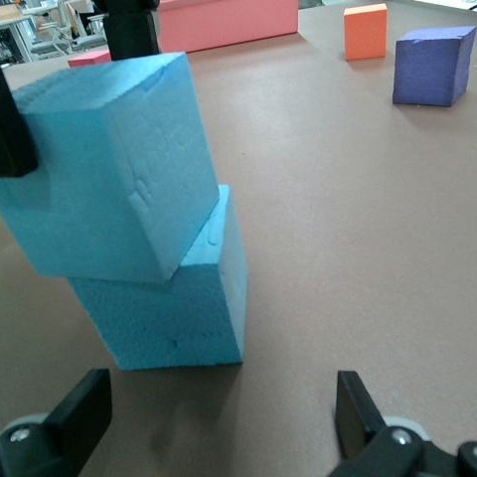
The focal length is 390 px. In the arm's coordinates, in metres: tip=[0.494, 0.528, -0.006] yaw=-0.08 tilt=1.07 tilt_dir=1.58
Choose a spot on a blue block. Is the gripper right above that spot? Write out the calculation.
Blue block: at (116, 203)
Spot straight below the gripper: (230, 388)
Gap right in the image ≈ -0.016 m
Gap up in the image ≈ 0.005 m
Image right, in the arm's axes = (cos(yaw), sin(yaw)) = (cos(-0.08), sin(-0.08)) = (0.997, -0.080)
Image up, in the arm's axes = (-sin(yaw), cos(yaw)) = (0.080, 0.997)
Move = gap right × image right + gap up × image up = -0.016 × (0.997, -0.080) + 0.005 × (0.080, 0.997) = (-0.016, 0.006) m
New position = tip + move = (0.494, 0.528) + (-0.016, 0.006) = (0.478, 0.534) m
Length of the move = √((-0.016)² + 0.006²) = 0.017 m
Lined up (within 0.02 m)? 0.017 < 0.02, so yes
